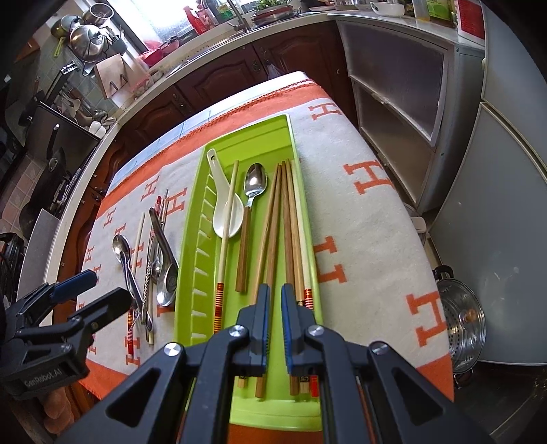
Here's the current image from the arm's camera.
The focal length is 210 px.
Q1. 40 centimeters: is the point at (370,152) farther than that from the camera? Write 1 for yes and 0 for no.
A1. 0

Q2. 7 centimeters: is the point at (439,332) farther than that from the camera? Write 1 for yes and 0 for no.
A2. 1

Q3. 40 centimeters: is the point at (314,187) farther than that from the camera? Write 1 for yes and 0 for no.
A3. 0

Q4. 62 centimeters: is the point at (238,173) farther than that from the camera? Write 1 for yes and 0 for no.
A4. 0

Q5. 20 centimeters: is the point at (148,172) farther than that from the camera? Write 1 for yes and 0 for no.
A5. 1

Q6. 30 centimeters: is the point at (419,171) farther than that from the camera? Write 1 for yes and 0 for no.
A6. 1

